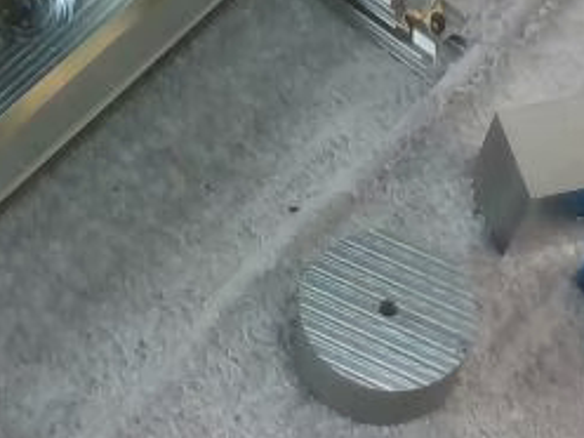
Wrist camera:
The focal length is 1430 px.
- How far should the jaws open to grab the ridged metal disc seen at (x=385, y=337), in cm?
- roughly 4.7 centimetres
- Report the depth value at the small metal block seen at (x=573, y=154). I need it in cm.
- roughly 40.9 centimetres
